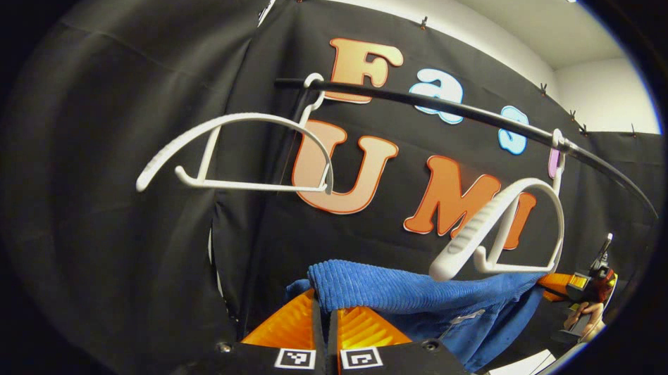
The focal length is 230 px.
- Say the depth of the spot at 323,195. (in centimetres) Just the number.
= 69.0
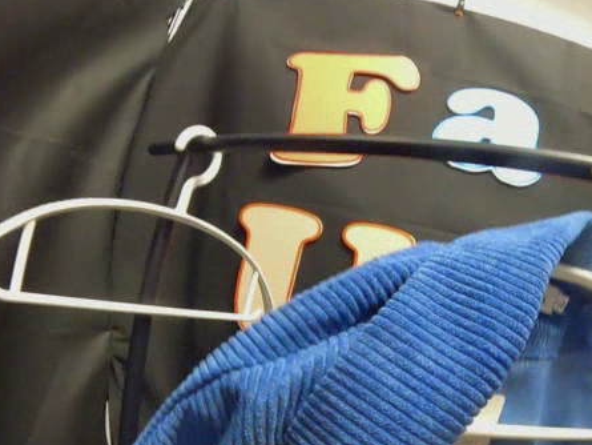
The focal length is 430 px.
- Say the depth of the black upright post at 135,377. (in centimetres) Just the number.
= 32.8
